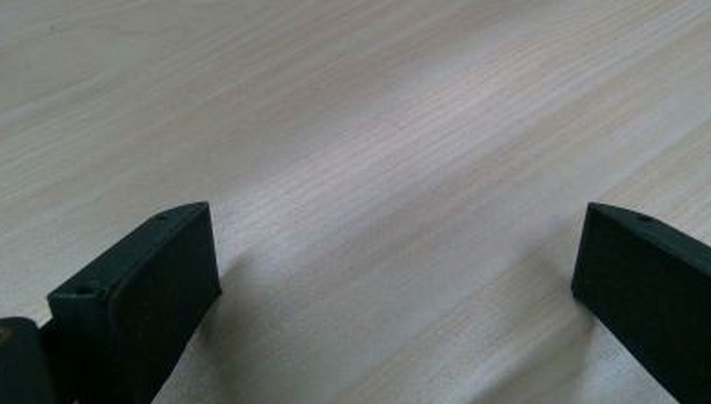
[request] Looking at this photo, what's the depth of the surface at <202, 359> (mm)? Roughly is fine. Answer in a sentence.
[reply] I'd estimate 95 mm.
[request] Give the depth of the surface at <222, 84> relative to the camera. Use mm. Roughly is fine. Answer in a sentence.
[reply] I'd estimate 132 mm.
[request] Given the surface at <199, 312> and the surface at <700, 173>, return the one closer to the camera. Tell me briefly.
[reply] The surface at <199, 312>, I think.
[request] Looking at this photo, what's the depth of the surface at <466, 313> (mm)? Roughly is fine. Tell me briefly.
[reply] 98 mm or so.
